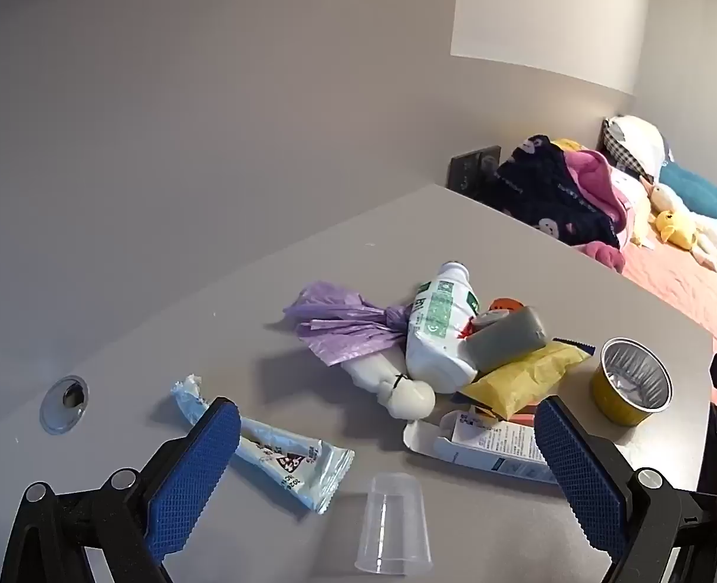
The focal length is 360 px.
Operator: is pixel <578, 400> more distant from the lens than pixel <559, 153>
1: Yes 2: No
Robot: 2
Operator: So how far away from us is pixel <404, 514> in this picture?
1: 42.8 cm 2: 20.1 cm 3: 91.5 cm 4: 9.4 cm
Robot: 2
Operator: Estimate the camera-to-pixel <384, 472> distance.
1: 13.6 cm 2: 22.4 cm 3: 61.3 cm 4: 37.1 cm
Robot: 2
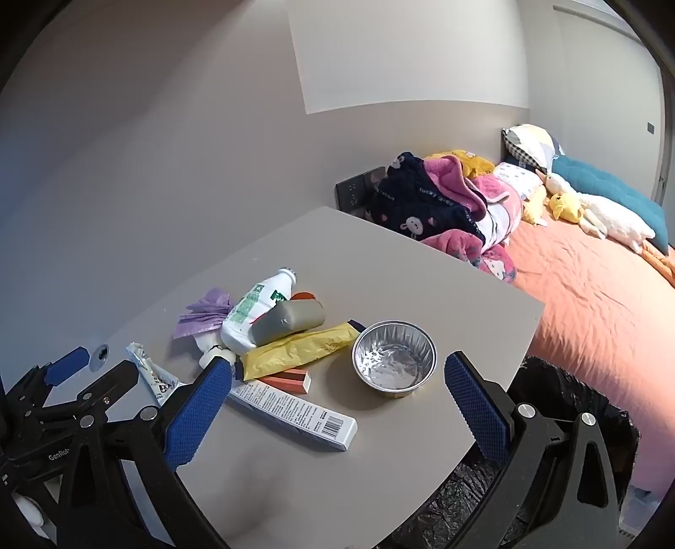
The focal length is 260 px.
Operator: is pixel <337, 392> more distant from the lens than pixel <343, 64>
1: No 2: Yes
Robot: 1
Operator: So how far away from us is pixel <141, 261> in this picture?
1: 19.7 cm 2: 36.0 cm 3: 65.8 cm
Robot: 2
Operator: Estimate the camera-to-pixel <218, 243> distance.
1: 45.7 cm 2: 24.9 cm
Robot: 1
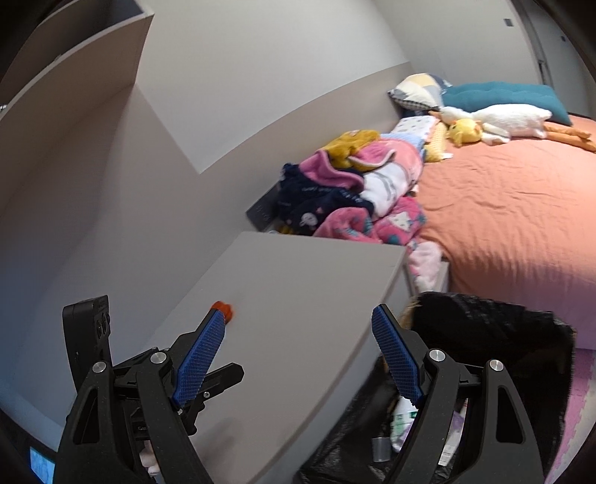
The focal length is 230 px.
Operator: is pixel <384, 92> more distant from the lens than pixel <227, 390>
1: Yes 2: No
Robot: 1
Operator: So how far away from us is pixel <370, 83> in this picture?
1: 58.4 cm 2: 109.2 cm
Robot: 2
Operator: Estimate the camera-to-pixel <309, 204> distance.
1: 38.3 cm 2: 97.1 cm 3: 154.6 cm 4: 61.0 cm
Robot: 4
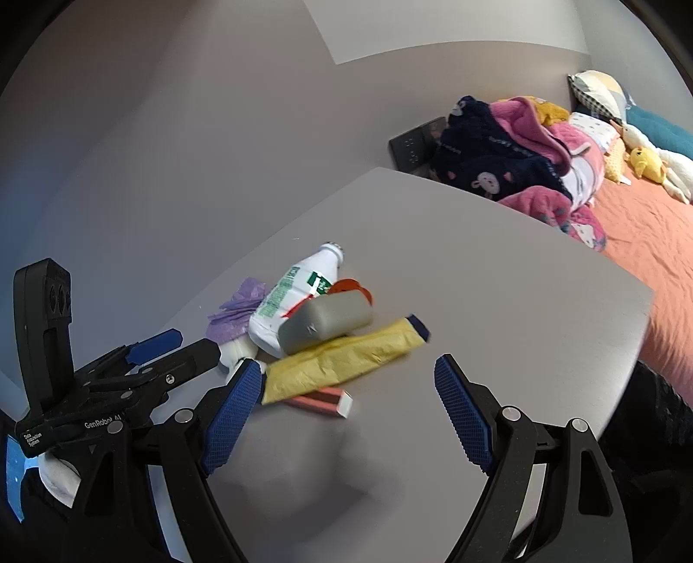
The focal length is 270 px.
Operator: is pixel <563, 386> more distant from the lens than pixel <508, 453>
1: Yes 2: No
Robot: 1
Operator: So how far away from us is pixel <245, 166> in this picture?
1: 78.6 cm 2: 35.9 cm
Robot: 2
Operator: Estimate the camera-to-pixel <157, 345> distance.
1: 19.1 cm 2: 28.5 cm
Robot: 1
